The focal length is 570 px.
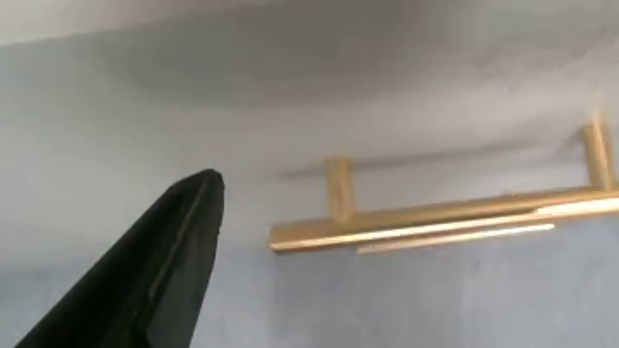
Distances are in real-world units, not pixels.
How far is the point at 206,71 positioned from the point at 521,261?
55.5cm

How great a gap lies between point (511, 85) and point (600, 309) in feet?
1.688

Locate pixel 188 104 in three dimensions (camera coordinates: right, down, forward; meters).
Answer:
(-0.038, -0.022, 0.192)

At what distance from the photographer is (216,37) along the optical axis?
0.154 meters

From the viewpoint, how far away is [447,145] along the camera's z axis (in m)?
0.253

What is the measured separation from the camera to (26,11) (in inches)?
5.62

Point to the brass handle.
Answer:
[462, 217]

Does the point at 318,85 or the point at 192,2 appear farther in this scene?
the point at 318,85

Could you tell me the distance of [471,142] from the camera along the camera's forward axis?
25.0 cm

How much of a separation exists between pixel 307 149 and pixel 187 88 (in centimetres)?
7.5

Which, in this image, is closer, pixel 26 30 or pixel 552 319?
pixel 26 30

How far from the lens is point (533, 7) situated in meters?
0.148

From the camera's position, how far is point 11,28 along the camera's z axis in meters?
0.147

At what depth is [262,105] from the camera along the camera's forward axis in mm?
198

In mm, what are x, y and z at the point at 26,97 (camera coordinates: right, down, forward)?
(-81, -22, 179)

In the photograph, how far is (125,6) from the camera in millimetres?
141

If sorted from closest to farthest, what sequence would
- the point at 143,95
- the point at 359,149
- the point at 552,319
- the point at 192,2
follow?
the point at 192,2
the point at 143,95
the point at 359,149
the point at 552,319
